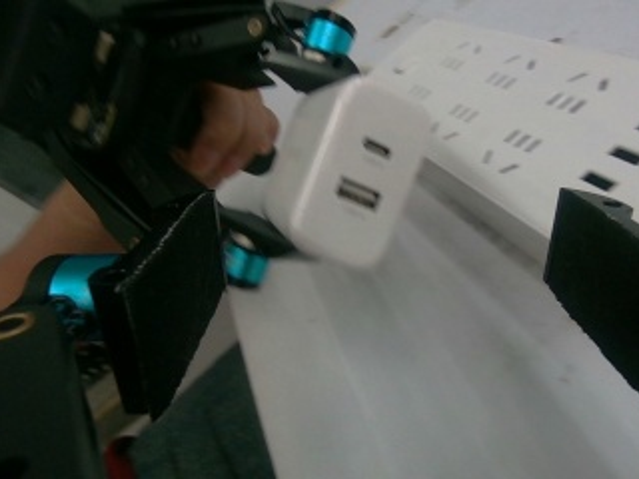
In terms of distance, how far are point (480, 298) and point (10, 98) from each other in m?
0.191

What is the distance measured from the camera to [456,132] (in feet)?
0.693

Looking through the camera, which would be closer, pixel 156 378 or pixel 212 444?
pixel 156 378

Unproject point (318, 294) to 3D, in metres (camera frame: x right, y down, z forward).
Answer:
(0.000, 0.031, 0.245)

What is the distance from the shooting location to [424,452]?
0.162 m

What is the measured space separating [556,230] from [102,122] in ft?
0.513

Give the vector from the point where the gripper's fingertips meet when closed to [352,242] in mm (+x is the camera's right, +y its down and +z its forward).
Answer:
(-7, -6, 13)

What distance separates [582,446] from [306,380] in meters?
0.122

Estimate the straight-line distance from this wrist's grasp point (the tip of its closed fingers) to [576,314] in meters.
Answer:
0.046

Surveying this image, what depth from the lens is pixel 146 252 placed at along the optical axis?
0.265 ft

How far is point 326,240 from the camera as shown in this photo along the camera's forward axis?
123mm

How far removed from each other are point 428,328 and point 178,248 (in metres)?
0.133

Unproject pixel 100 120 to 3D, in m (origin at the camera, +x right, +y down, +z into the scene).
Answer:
(-0.080, -0.044, 0.165)

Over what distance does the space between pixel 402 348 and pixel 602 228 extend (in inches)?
4.82

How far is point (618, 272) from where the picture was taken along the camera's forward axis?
8.0 cm

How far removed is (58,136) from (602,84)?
0.220 meters

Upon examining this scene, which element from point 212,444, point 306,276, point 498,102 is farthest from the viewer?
point 212,444

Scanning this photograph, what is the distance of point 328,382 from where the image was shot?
206mm

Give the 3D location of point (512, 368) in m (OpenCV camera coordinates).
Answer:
(0.074, 0.049, 0.160)

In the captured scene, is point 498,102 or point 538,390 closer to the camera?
point 538,390

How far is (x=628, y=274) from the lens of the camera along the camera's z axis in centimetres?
7.7

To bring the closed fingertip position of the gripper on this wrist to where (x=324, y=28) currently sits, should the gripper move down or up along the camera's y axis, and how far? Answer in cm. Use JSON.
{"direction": "up", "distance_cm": 7.1}

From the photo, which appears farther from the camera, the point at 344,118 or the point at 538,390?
the point at 538,390

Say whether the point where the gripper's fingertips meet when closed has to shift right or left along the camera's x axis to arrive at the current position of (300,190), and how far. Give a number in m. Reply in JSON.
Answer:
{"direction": "left", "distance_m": 0.022}

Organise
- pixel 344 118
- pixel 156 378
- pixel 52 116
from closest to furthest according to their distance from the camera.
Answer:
1. pixel 156 378
2. pixel 344 118
3. pixel 52 116

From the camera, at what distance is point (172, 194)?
0.154 m

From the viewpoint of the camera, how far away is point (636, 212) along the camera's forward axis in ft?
0.447
